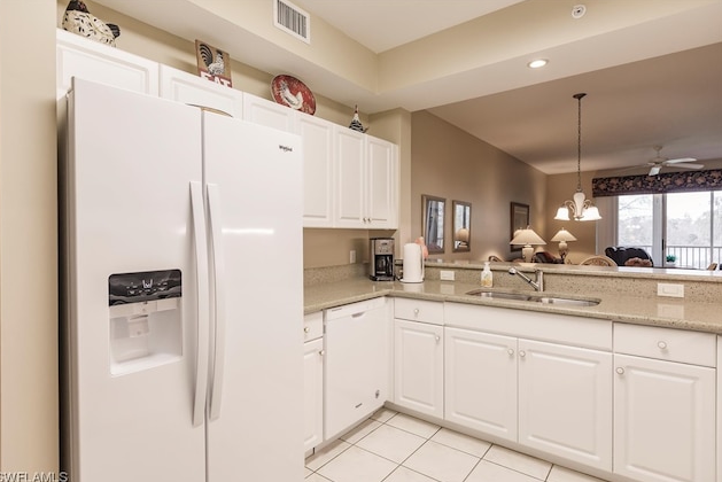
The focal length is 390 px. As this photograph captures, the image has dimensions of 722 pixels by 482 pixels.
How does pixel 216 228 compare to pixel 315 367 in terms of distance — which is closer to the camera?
pixel 216 228

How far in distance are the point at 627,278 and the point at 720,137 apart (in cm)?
507

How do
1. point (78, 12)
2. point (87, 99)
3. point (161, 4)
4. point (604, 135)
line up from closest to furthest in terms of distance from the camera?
1. point (87, 99)
2. point (78, 12)
3. point (161, 4)
4. point (604, 135)

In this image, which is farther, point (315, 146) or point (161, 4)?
point (315, 146)

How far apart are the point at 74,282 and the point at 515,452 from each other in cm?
230

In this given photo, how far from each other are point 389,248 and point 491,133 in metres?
3.04

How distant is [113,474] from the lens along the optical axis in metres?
1.13

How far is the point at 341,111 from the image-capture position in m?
3.31

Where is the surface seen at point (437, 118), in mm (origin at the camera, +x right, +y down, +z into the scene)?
(874, -1389, 4440)

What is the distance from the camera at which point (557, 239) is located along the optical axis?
21.6 ft

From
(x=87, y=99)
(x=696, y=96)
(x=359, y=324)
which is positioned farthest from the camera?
(x=696, y=96)

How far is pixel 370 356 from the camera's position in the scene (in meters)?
2.49

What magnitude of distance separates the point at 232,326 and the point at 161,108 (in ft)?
2.54

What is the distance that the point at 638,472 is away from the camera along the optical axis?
1.82m

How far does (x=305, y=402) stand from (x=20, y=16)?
1868mm

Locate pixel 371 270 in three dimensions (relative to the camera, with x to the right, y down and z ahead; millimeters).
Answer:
(86, 243, 3236)

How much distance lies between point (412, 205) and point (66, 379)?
321 cm

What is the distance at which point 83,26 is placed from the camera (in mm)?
1570

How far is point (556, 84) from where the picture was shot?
11.9ft

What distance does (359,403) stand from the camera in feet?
7.89

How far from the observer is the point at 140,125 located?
119 cm

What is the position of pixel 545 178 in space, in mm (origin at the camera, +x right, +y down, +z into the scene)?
(4075, -1379, 8618)

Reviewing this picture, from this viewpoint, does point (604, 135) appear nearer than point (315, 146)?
No
